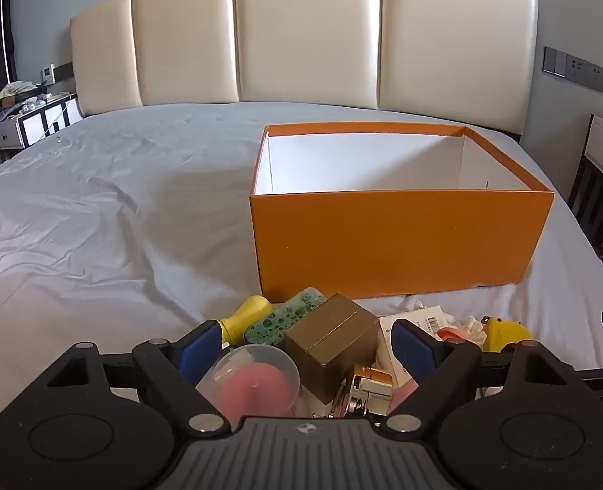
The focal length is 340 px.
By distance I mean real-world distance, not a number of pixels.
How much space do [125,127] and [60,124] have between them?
661 millimetres

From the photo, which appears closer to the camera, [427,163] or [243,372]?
[243,372]

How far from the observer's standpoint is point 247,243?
41.2 centimetres

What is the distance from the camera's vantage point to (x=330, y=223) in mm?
276

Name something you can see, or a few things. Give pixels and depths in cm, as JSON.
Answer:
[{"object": "cream headboard", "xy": [304, 29], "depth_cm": 87.0}, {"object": "pink insert", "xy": [254, 382], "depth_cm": 20.6}, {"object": "open orange box", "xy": [394, 241], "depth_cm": 28.8}, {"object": "gold box", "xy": [332, 345], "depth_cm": 22.4}, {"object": "green sponge", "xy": [287, 312], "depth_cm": 27.5}, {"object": "yellow bottle", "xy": [245, 312], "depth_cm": 28.9}]

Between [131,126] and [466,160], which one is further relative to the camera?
[131,126]

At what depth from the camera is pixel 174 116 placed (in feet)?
3.31

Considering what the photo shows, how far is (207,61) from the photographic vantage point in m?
1.02

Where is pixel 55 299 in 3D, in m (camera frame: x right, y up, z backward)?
(-0.304, -0.068, -0.329)

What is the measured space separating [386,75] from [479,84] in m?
0.28

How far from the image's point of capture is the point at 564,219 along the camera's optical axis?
1.476 ft

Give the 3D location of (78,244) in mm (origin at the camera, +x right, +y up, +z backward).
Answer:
(-335, 1, -425)

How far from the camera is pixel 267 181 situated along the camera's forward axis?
41.2 cm

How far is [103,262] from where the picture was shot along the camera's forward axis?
387 millimetres

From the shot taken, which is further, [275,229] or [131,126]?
[131,126]

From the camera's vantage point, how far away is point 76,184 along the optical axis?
0.61 meters

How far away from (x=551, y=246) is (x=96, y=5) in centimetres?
173.1

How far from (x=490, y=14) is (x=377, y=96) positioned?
1.450 ft
